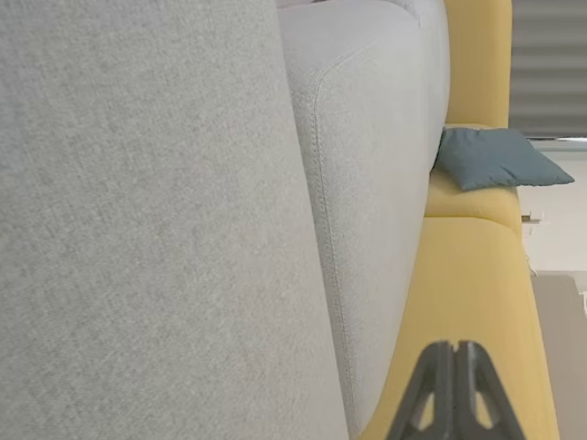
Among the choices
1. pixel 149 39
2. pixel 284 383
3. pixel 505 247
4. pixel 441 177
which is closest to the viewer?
pixel 149 39

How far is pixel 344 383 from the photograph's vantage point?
2.447ft

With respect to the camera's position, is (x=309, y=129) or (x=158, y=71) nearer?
(x=158, y=71)

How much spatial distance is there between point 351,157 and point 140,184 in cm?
48.5

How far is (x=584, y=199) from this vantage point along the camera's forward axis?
8.441 feet

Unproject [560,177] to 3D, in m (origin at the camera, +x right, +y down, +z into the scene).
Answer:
(0.978, -0.178, 1.915)

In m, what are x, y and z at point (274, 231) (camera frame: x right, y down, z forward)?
(-0.011, 0.008, 0.359)

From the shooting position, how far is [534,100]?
3586mm

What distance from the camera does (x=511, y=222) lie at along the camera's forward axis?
1769 mm

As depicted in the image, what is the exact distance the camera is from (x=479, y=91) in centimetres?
275.2

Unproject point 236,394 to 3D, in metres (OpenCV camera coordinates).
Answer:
(-0.030, 0.091, 0.291)

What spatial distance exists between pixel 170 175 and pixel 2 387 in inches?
4.34

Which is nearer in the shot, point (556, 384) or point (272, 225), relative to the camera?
point (272, 225)

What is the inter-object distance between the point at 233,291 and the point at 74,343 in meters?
0.11

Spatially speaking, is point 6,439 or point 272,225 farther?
point 272,225

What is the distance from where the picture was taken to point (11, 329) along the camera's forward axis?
17.7 cm

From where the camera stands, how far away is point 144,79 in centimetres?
24.4

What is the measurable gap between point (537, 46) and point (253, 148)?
3666 millimetres

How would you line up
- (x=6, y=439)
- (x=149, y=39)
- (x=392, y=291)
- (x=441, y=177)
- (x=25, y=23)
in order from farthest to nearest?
(x=441, y=177) > (x=392, y=291) > (x=149, y=39) > (x=25, y=23) > (x=6, y=439)

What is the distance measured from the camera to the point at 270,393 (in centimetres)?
32.9

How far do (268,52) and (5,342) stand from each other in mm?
270

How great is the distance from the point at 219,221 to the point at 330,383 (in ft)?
0.78

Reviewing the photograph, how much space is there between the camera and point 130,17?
0.24 meters
